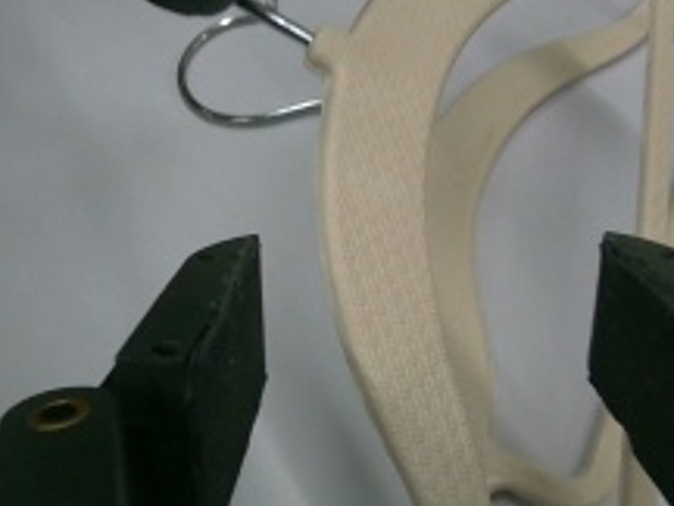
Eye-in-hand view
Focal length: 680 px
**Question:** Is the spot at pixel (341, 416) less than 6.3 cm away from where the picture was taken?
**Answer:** No

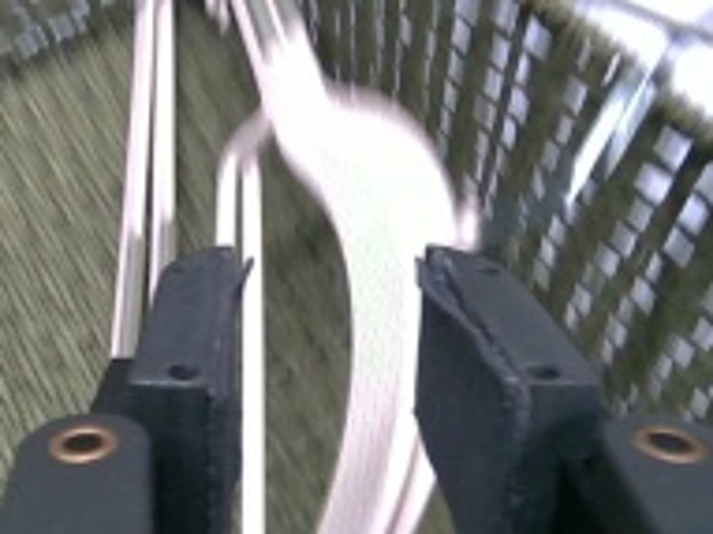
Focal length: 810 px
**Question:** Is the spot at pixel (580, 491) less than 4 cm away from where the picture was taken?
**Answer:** No

